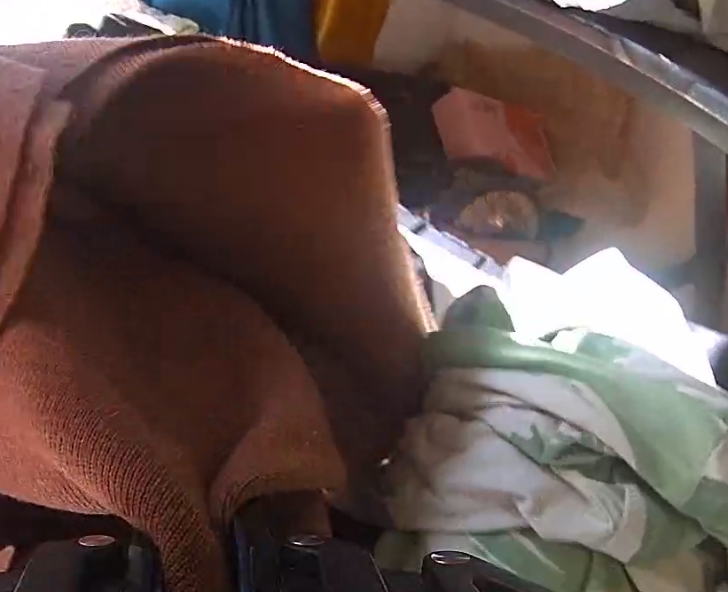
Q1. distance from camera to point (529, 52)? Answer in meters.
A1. About 0.892 meters.

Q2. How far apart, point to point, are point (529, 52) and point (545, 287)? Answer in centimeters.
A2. About 59.9 centimeters.

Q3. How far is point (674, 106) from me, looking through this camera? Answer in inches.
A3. About 15.1 inches.

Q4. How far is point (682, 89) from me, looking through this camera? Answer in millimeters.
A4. About 367 millimeters.

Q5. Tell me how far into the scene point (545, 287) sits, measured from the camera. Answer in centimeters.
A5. About 41.6 centimeters.

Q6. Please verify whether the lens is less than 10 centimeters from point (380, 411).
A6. No.

